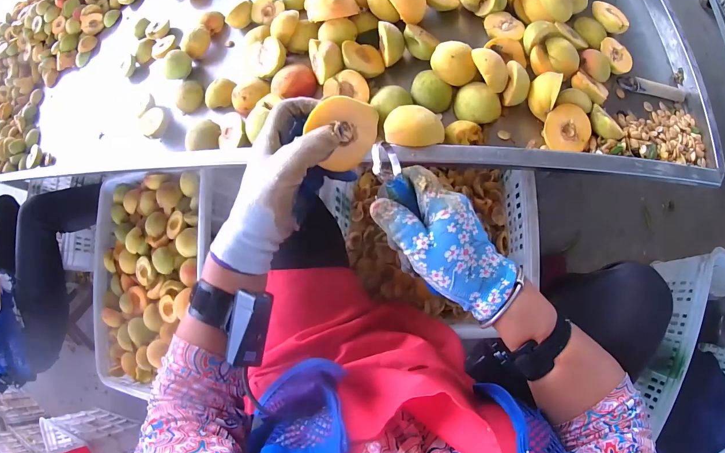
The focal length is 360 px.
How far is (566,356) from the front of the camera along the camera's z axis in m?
0.252

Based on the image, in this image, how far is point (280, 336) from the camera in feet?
1.455

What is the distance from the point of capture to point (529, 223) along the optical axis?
0.525 meters

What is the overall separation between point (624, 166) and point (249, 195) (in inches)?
16.60

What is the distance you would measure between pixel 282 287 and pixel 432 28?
0.433m

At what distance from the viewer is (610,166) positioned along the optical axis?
0.340m

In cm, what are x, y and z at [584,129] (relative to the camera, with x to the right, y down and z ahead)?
(27.5, -11.5, 36.1)

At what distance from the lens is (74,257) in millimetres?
765

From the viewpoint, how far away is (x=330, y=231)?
1.675 ft

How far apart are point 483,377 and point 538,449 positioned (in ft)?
0.366

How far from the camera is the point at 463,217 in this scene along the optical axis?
0.883 feet

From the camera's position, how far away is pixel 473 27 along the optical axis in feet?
1.559

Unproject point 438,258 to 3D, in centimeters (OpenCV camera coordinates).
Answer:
(5.8, 2.5, 26.5)

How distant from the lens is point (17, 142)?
2.053 feet

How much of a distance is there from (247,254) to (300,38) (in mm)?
357

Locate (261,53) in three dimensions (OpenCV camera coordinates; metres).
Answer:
(-0.147, -0.260, 0.470)
